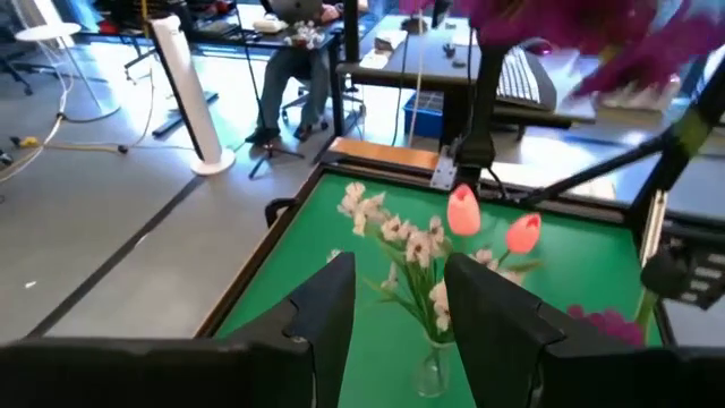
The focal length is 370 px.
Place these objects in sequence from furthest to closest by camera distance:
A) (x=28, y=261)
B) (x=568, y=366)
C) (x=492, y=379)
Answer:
(x=28, y=261), (x=492, y=379), (x=568, y=366)

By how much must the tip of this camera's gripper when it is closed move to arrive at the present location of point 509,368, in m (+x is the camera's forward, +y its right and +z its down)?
(-0.041, 0.017, 0.011)

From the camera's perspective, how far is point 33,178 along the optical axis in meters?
2.520

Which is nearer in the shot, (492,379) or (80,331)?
(492,379)

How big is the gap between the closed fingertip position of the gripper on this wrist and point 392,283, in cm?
33.6

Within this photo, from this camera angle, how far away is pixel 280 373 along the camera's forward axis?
4.4cm

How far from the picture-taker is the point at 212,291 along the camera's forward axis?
1.764 meters

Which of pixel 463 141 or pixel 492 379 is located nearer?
pixel 492 379

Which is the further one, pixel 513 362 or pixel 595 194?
pixel 595 194

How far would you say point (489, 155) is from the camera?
784 millimetres

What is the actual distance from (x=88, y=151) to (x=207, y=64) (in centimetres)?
171.4

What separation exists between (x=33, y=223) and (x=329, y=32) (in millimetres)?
2111

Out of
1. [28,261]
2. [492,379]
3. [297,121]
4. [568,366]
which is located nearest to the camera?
[568,366]

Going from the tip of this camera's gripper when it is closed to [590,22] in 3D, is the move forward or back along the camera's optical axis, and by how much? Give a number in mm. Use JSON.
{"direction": "forward", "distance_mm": 219}

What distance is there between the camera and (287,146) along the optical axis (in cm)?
276.7

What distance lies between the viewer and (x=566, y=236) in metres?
0.804

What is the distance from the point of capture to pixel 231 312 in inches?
26.14

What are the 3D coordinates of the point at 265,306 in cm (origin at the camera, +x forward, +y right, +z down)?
(67.1, -18.3, 18.1)

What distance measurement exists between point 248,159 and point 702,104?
2490 mm

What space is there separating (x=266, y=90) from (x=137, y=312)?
174.7 centimetres

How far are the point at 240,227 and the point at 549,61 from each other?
172.3 cm

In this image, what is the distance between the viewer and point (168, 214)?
7.266 feet

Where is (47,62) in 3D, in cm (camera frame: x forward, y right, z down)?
(387.4, -339.6, -154.1)

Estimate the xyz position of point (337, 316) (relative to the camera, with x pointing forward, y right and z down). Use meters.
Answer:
(0.076, -0.006, 0.023)

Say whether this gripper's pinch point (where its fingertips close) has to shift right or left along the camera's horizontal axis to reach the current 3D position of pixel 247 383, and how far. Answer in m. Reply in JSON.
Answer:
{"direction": "left", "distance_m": 0.022}

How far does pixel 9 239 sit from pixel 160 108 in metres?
1.621

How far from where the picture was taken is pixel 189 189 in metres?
2.399
